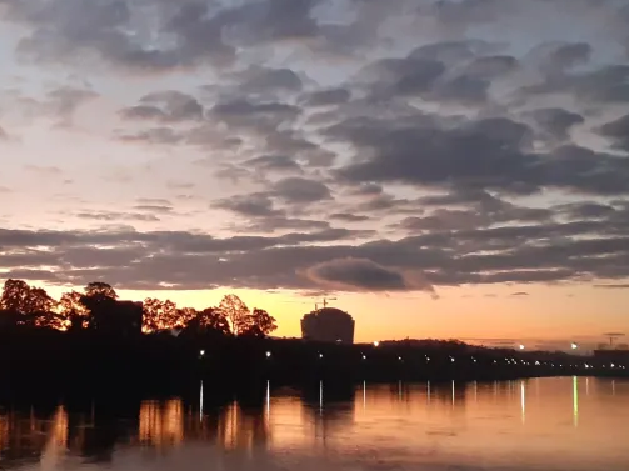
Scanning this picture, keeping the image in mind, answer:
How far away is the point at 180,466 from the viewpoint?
61.4 metres

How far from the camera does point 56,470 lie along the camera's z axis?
57.8 metres

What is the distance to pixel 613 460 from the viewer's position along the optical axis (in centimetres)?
7679

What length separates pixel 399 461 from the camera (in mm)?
70527

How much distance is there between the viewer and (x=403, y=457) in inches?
2889

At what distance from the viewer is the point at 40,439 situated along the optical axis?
74.9 metres

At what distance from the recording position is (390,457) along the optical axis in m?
72.9

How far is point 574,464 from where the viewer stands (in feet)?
241

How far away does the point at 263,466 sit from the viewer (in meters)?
63.6
